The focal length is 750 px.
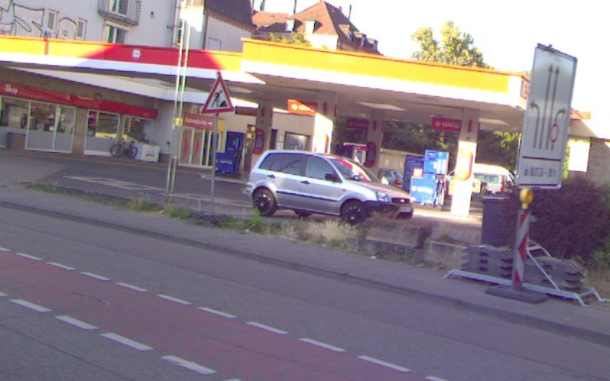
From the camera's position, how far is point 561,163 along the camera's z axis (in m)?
11.4

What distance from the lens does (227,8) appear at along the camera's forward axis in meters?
81.1

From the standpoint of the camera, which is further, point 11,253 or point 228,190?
point 228,190

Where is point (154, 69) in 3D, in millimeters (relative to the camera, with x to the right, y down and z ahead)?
(-5123, -4080, 27982)

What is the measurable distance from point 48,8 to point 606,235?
31.1m

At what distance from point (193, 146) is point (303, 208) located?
30.1 m

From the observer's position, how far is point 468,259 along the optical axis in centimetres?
1134

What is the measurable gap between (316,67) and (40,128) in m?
20.0

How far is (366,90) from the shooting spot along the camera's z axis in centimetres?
2296

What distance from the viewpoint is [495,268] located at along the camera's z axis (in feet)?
36.2

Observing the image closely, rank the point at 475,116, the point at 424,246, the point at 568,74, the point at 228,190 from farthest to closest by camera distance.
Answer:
the point at 228,190
the point at 475,116
the point at 424,246
the point at 568,74

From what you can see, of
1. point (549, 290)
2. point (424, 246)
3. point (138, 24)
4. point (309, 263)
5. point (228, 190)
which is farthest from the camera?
point (138, 24)

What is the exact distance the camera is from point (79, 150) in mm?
40273

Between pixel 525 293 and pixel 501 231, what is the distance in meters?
2.37

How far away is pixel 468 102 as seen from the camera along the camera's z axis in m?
22.2

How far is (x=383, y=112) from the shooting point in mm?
31251

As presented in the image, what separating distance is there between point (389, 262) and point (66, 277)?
5.45 meters

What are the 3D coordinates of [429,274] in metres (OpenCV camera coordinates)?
(2.00, 1.29, 11.85)

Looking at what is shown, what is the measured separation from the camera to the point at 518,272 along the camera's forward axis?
33.7 feet

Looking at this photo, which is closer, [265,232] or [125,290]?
[125,290]

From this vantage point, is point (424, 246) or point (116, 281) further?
point (424, 246)

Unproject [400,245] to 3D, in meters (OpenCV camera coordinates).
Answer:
(1.72, 0.94, 13.26)

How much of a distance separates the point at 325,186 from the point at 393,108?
1374cm
